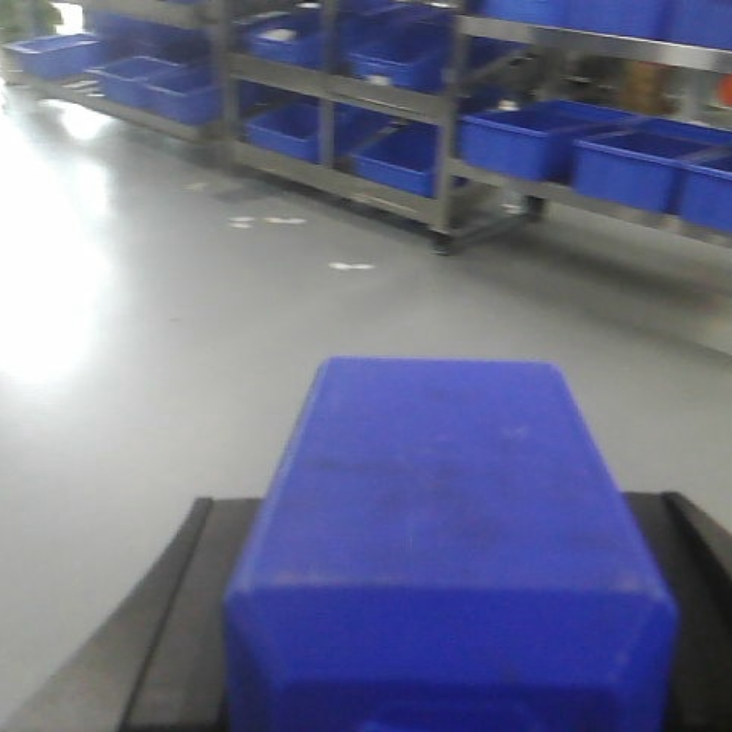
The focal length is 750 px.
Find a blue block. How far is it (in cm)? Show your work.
Pixel: (446, 572)
Edge pixels: (246, 545), (644, 545)
Apparent size = 644 − 246 = 398 px
True size ≈ 4.2 cm
Distance = focal length × true size / apparent size = 750 × 4.2 / 398 = 7.9 cm
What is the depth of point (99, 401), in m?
1.899
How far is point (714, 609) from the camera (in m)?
0.088
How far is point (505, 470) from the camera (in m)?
0.094
